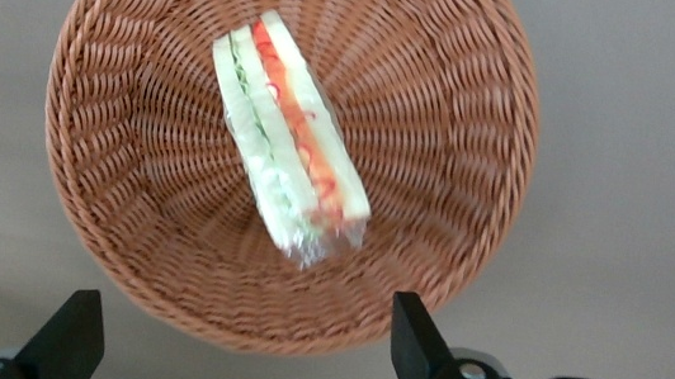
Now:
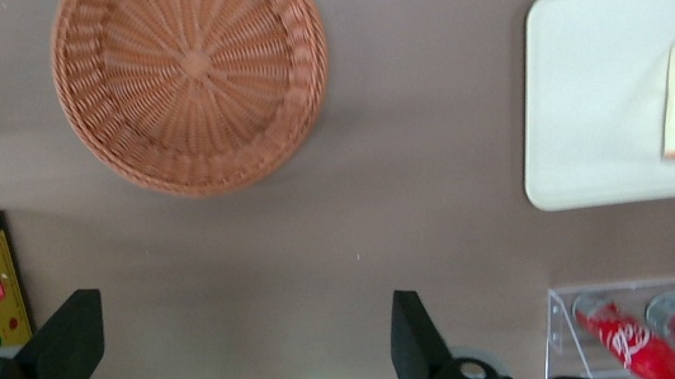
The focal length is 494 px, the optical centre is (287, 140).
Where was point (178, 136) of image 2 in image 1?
[225, 231]
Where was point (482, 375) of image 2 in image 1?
on the gripper
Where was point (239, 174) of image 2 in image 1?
[312, 332]
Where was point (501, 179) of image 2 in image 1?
out of view
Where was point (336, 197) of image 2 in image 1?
out of view
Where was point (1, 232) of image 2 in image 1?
out of view
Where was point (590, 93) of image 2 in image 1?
out of view
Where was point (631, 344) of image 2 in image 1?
out of view
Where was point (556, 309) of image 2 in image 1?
out of view
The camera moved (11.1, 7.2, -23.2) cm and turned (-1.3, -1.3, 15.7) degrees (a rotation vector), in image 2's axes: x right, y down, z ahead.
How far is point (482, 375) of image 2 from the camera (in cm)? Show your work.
In image 1: it moves with the camera, so can't triangulate
Depth ≈ 10.1 cm
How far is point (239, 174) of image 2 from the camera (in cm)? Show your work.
In image 1: (312, 332)
Lens distortion: small
With the camera's turn undone = (312, 332) rotated by (1.3, 1.3, -15.7) degrees = (372, 304)
Parallax in x = 372 - 239 = 133 px
Pixels from centre = 372 - 287 = 85 px
Depth = (focal length · move right - pixels from centre · move ahead) / parallax = (494 · 11.1 - 85 · (-23.2)) / 133 = (5483.4 - (-1972)) / 133 = 7455.4 / 133 = 56.1 cm
